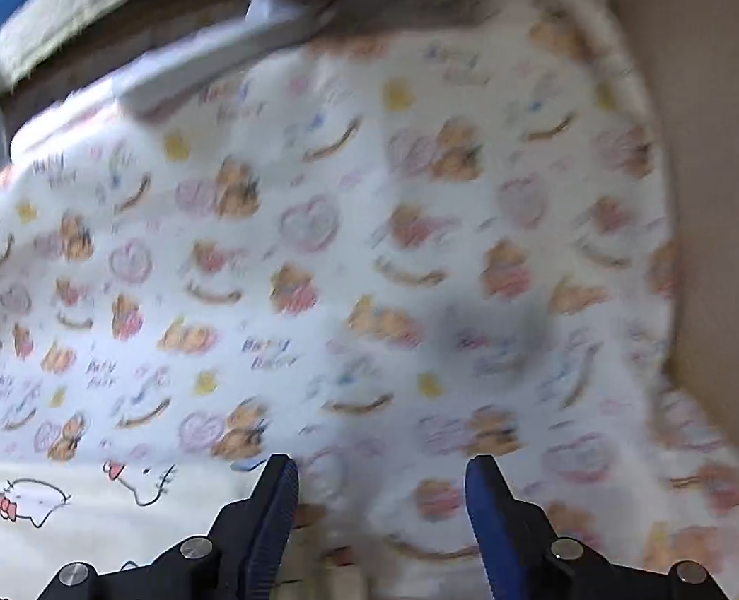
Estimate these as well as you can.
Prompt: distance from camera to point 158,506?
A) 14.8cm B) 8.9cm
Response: A)

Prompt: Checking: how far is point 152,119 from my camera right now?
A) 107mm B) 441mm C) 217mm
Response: C)

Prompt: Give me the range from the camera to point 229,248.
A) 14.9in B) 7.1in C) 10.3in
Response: C)

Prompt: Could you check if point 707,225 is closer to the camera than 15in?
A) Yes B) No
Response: A)

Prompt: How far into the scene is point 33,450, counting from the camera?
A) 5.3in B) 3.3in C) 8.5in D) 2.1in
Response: C)

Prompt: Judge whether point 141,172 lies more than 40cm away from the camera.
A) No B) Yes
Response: A)

